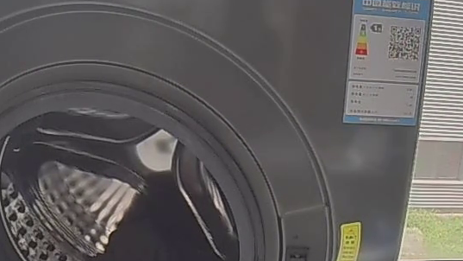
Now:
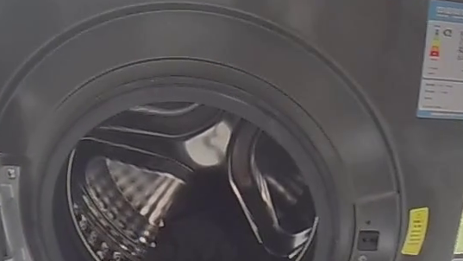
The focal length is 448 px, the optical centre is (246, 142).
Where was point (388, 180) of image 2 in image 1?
[314, 191]
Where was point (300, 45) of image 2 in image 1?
[210, 45]
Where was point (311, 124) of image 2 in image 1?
[227, 130]
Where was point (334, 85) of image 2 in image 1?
[250, 88]
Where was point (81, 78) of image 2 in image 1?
out of view
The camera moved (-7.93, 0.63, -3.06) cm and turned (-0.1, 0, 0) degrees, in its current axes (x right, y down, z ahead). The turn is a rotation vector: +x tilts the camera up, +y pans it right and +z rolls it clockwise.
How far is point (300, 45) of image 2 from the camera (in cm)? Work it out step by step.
Same point in image 1: (210, 45)
Lens distortion: small
Corrected for the turn = (210, 45) rotated by (0.1, 0, 0) degrees = (210, 44)
Disparity in x = 210 − 300 = -90 px
Pixels from centre = 210 − 246 = -36 px
Depth = (focal length × move right − pixels from centre × move ahead) / disparity = (448 × (-7.93) − (-36) × (-3.06)) / (-90) = (-3552.64 − 110.16) / (-90) = -3662.8 / (-90) = 40.7 cm
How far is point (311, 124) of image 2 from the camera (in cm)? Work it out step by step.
Same point in image 1: (227, 130)
Lens distortion: small
Corrected for the turn = (227, 130) rotated by (0.1, 0, 0) degrees = (227, 129)
Disparity in x = 227 − 311 = -84 px
Pixels from centre = 227 − 246 = -19 px
Depth = (focal length × move right − pixels from centre × move ahead) / disparity = (448 × (-7.93) − (-19) × (-3.06)) / (-84) = (-3552.64 − 58.14) / (-84) = -3610.78 / (-84) = 43.0 cm
